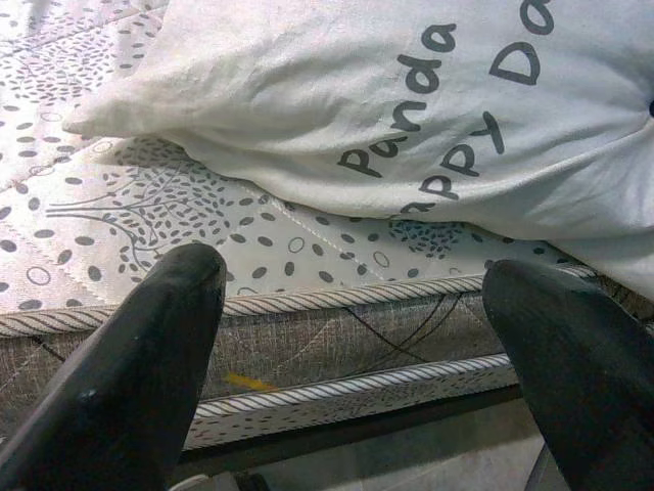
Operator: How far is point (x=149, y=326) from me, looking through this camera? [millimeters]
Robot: 65
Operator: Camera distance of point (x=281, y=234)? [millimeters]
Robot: 238
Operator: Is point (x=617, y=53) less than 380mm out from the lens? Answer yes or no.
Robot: Yes.
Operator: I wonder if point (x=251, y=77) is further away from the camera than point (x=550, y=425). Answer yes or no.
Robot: Yes.
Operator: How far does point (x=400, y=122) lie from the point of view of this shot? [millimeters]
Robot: 194
